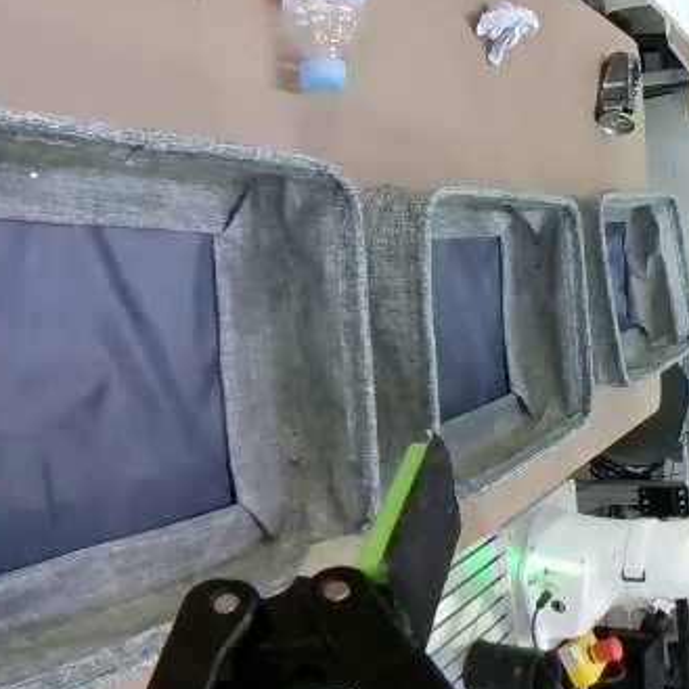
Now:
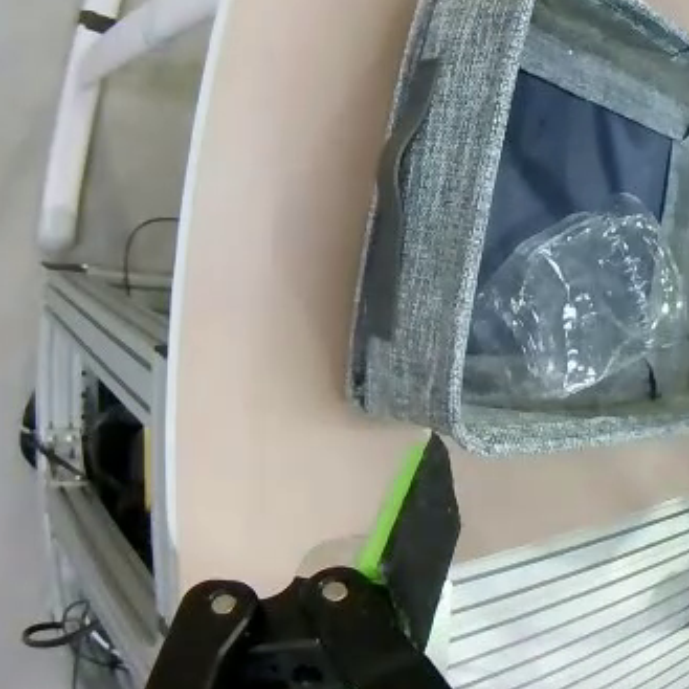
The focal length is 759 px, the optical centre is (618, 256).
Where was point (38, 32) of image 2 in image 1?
out of view
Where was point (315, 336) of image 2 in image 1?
out of view
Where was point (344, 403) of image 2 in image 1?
out of view
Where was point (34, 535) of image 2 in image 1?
out of view
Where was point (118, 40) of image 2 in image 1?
out of view
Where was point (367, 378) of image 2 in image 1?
out of view
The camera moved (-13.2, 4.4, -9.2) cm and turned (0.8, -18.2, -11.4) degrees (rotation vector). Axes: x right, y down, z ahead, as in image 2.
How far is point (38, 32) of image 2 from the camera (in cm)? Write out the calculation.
Match in image 1: out of view, so can't triangulate
Depth: about 75.2 cm
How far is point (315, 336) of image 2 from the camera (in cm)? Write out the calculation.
Match in image 1: out of view, so can't triangulate
Depth: about 34.0 cm
